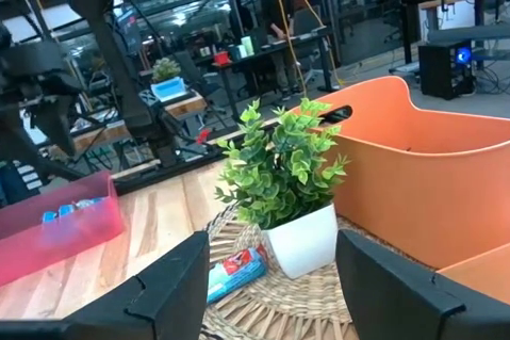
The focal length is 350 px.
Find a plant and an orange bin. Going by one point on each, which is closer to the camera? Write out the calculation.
Plant: pixel (278, 176), depth ~ 28.8 cm
Orange bin: pixel (463, 180), depth ~ 23.4 cm
Depths: 23.4 < 28.8
Closer: orange bin
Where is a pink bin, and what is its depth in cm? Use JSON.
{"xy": [9, 245], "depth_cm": 49.9}
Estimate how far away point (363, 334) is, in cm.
8.9
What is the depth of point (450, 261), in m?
0.283
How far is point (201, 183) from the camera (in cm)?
66.4
